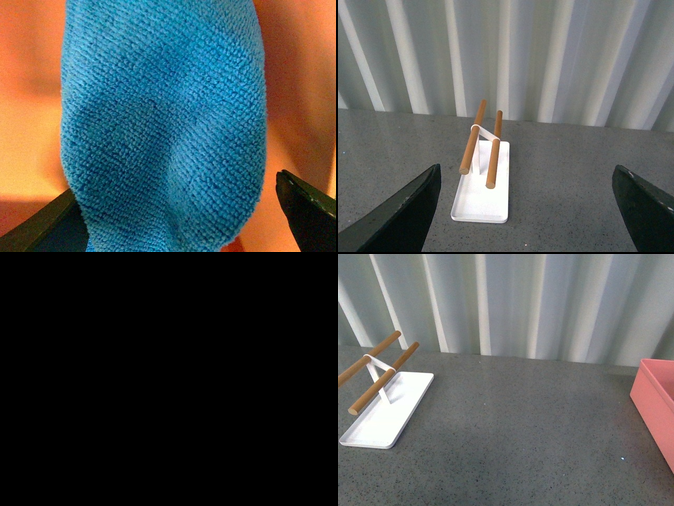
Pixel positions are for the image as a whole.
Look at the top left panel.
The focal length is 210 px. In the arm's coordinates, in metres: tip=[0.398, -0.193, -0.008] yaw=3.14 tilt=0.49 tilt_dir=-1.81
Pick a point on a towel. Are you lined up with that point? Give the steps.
Towel: at (162, 126)
Where the gripper would land: (184, 175)
Error right in the picture ~ -0.012 m
Error up in the picture ~ 0.024 m
Picture right, in the arm's axes = (cos(yaw), sin(yaw)) = (cos(3.14), sin(3.14)) = (-1.000, 0.002)
Picture up, in the arm's axes = (-sin(yaw), cos(yaw)) = (-0.002, -1.000)
Move = error right * picture right + error up * picture up = -0.012 * (-1.000, 0.002) + 0.024 * (-0.002, -1.000) = (0.012, -0.024) m
Goal = tip + move = (0.398, -0.193) + (0.012, -0.024) = (0.410, -0.217) m
Length of the move = sqrt(0.012**2 + (-0.024)**2) = 0.027 m
Lined up (within 0.02 m)? 0.027 >= 0.02, so no
